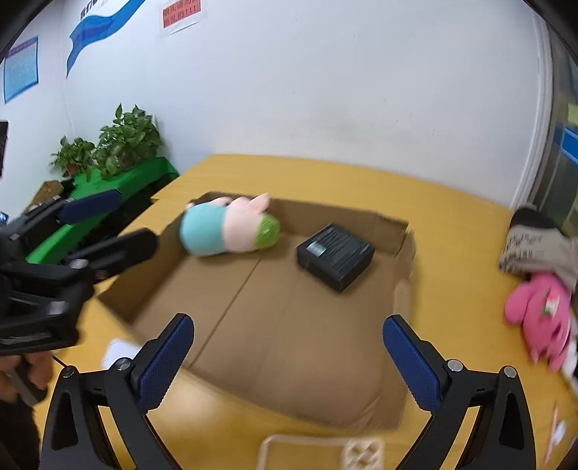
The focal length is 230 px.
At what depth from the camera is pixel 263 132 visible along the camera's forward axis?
2.717 ft

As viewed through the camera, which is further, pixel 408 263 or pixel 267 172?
pixel 267 172

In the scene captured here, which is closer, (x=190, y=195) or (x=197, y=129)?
(x=190, y=195)

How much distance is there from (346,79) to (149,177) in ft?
3.328

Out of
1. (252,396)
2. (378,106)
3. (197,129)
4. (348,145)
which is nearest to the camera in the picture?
(252,396)

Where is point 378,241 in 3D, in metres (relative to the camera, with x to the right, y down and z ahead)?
(0.172, 0.011, 0.419)

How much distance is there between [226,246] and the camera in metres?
0.406

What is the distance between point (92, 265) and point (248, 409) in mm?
262

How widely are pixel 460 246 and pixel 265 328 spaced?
0.482m

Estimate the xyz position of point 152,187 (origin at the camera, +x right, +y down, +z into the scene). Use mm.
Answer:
(-769, -281, 1112)

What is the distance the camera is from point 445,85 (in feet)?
1.557

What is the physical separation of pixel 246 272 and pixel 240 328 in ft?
0.370

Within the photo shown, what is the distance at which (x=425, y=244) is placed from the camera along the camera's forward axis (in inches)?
17.78

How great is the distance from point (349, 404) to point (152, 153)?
4.130 ft

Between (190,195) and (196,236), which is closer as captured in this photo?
(196,236)

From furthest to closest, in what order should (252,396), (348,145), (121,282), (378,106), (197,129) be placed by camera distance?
(197,129), (348,145), (378,106), (121,282), (252,396)

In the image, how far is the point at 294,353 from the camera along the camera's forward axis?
0.284 meters

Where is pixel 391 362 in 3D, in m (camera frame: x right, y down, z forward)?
(0.136, 0.166, 0.245)

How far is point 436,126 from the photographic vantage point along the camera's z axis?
0.576 metres

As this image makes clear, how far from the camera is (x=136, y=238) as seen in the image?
100 millimetres

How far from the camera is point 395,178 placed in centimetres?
70.5

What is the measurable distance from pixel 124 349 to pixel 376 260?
476 millimetres

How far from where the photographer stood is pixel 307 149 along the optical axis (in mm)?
816
